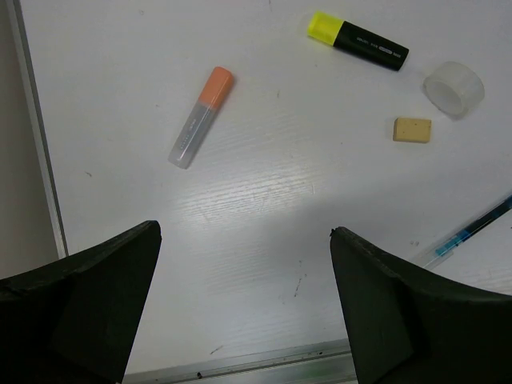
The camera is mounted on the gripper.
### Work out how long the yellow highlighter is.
10.3 cm

